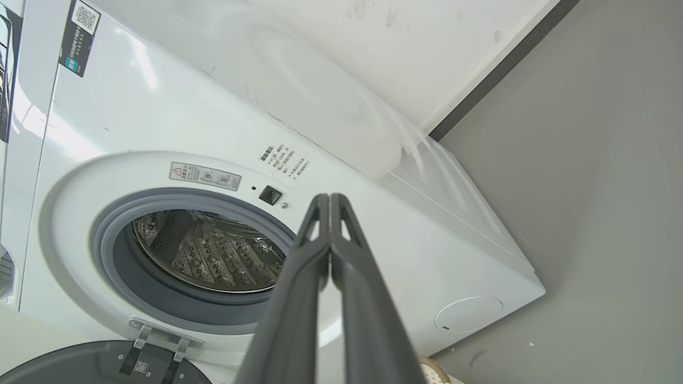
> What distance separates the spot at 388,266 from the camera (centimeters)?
43.0 centimeters from the camera.
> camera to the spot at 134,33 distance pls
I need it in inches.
It's roughly 9.5 inches from the lens.
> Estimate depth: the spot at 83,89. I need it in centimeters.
26.7 centimeters.
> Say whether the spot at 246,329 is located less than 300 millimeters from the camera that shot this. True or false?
false
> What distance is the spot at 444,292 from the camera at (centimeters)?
47.7 centimeters, roughly.
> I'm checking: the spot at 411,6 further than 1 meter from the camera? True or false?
false
